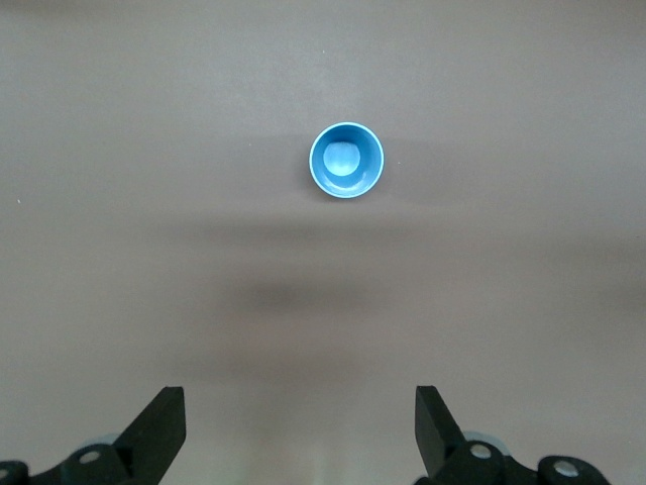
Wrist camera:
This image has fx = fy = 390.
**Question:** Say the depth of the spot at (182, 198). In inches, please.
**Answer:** Approximately 20.1 inches.

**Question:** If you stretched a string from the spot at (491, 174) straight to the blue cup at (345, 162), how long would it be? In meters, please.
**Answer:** The distance is about 0.195 meters.

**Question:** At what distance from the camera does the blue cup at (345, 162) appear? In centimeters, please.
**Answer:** Estimated at 50.6 centimeters.

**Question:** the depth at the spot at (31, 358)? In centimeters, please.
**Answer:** I'd say 56.0 centimeters.

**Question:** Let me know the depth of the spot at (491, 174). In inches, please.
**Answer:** I'd estimate 20.4 inches.

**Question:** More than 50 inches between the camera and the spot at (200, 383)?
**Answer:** nope

